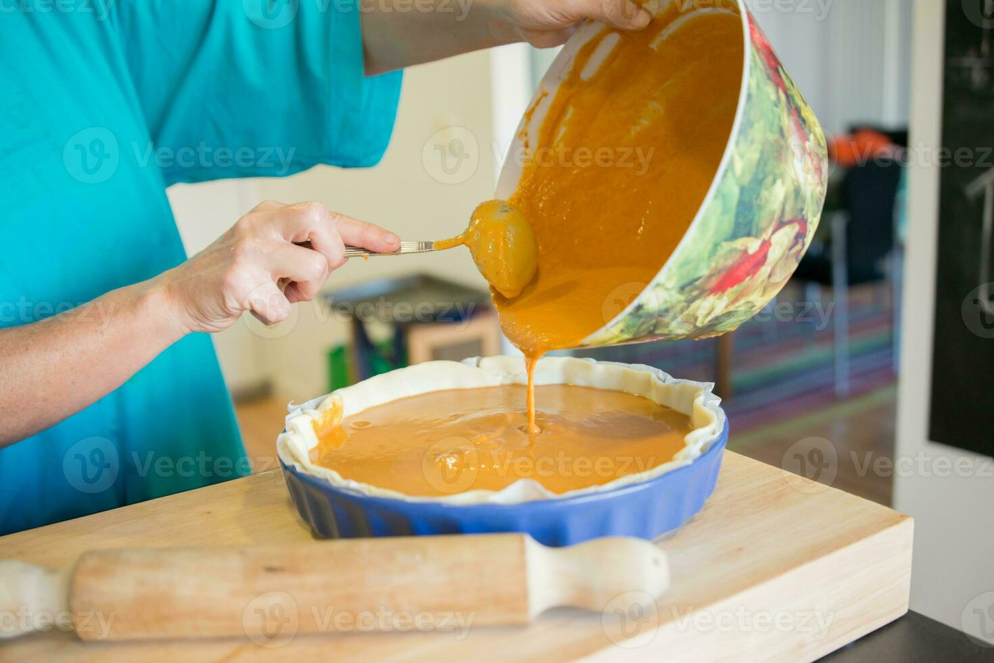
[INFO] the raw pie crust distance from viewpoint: 38 in.
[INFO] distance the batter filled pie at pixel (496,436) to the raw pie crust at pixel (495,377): 5 in.
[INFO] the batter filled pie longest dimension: 11 in.
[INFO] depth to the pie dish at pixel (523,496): 28 in.
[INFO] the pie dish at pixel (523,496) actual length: 10 in.
